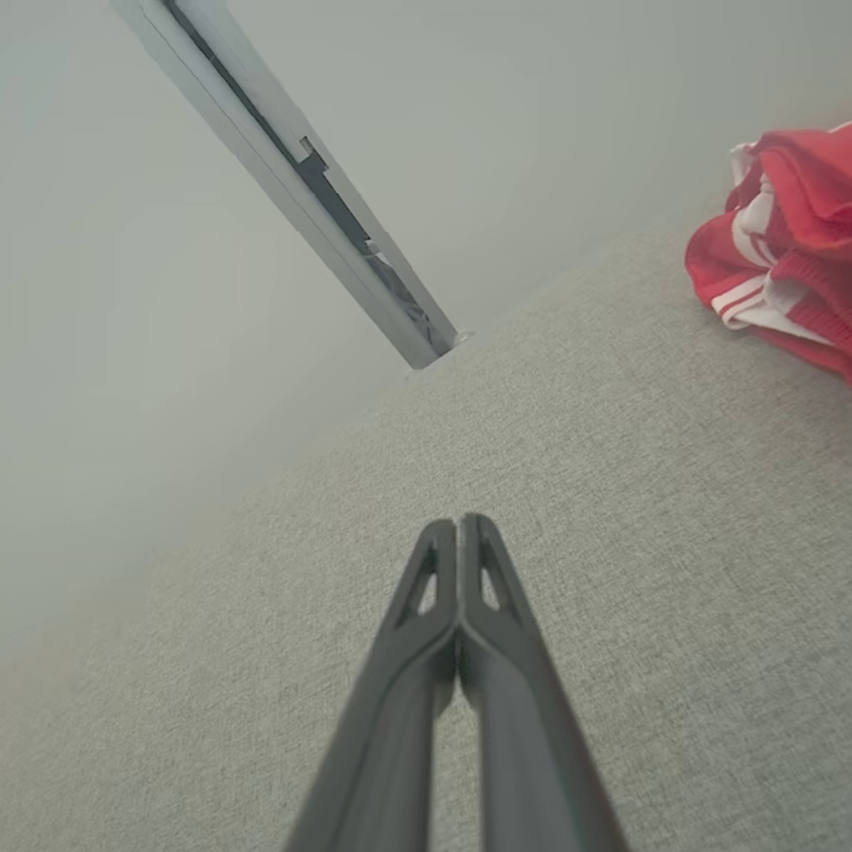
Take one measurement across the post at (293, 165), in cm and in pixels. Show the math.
True size ≈ 7.5 cm
Edges: (262, 189), (324, 142)
Size in pixels = √((324 - 262)² + (189 - 142)²) = 78 px
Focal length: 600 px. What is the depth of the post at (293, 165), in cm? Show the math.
Distance from the camera = focal length × true size / size in pixels = 600 × 7.5 / 78 = 57.7 cm
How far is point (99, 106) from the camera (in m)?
0.531
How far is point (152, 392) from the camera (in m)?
0.682
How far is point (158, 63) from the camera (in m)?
0.513
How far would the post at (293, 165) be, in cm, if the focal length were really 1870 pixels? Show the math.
Distance from the camera = focal length × true size / size in pixels = 1870 × 7.5 / 78 = 179.8 cm
